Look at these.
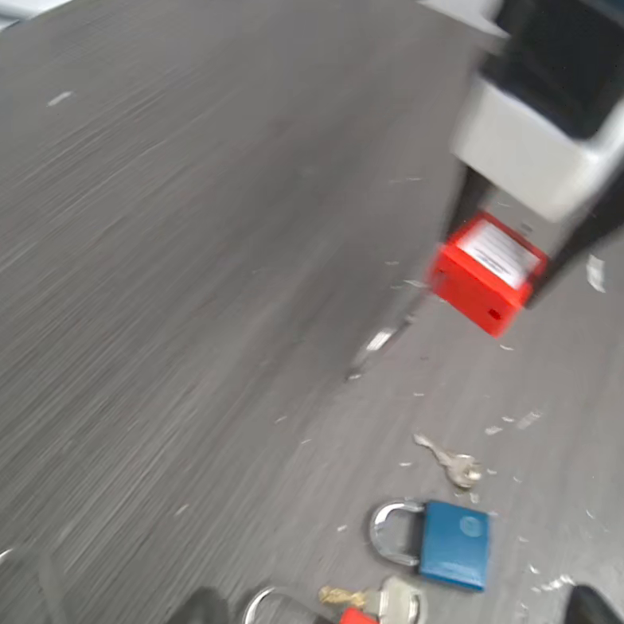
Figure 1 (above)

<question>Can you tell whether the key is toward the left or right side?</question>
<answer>Right.</answer>
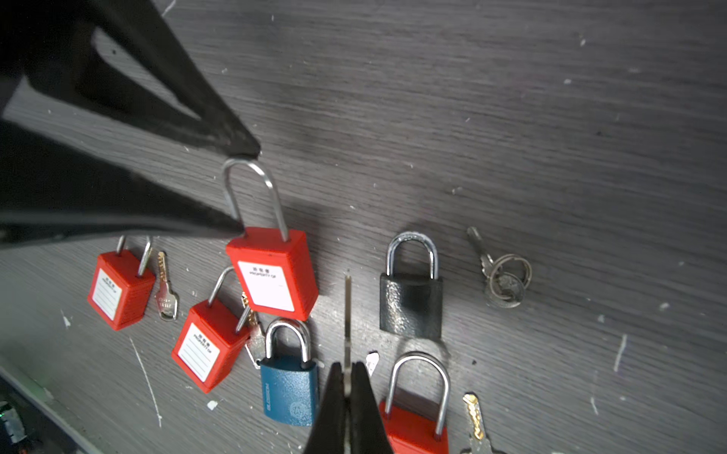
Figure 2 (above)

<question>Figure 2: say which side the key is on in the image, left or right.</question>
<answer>Left.</answer>
